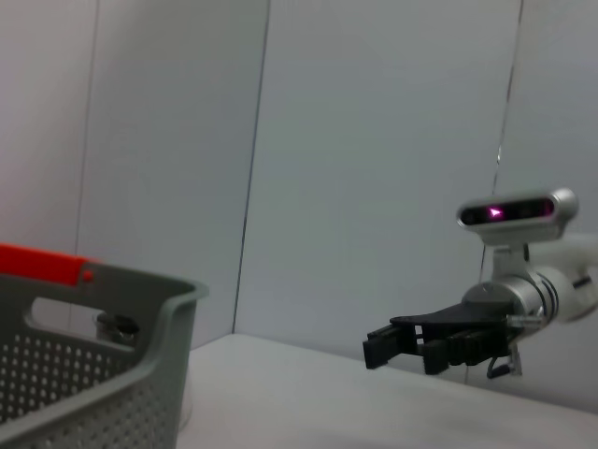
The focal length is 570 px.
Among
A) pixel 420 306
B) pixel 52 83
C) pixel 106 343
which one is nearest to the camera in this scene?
pixel 106 343

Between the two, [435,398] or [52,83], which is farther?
[435,398]

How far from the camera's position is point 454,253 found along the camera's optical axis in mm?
878

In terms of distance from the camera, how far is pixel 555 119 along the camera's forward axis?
83.0 centimetres

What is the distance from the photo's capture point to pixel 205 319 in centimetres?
91.0

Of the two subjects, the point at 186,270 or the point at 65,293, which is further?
the point at 186,270

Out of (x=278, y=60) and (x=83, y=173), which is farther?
(x=278, y=60)

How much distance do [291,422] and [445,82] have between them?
0.54 metres

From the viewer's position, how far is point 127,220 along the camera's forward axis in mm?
696

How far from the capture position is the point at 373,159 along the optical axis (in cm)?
90.7

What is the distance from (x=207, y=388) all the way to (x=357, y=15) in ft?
1.99

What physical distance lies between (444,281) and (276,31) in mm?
490

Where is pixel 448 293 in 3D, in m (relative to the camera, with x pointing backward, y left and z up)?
(-0.885, -0.240, -0.101)

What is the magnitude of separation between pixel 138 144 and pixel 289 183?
0.32 meters

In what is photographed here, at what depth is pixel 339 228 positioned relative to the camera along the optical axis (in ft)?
3.06

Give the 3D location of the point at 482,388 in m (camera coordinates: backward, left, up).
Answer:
(-0.880, -0.290, -0.246)

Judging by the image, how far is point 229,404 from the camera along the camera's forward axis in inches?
27.17

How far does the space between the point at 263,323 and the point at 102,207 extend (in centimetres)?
41.8

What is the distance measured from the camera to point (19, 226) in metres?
0.55

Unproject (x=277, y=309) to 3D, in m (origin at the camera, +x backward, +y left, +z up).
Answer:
(-0.976, 0.027, -0.139)

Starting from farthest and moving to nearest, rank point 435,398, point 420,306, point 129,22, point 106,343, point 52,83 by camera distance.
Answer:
point 420,306
point 435,398
point 129,22
point 52,83
point 106,343

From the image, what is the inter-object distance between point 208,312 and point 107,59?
0.44 m

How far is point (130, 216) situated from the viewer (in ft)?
2.29
